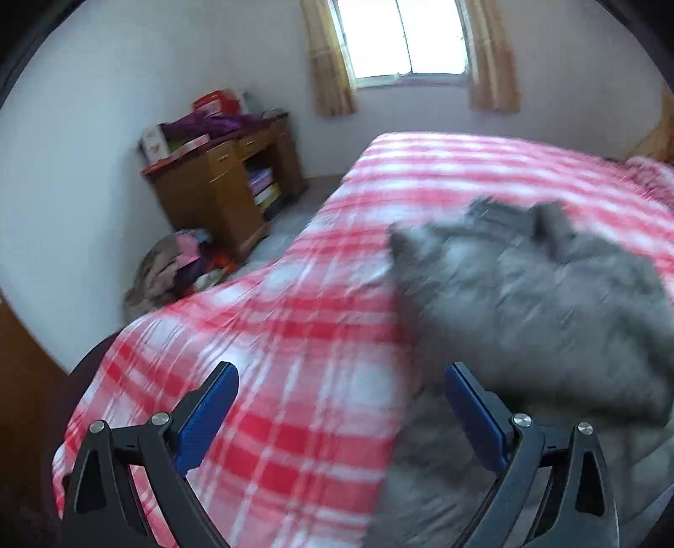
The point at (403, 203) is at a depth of 48 cm.
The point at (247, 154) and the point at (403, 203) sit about 142 cm from each other.
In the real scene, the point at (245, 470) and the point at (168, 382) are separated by 15 cm, point to point.
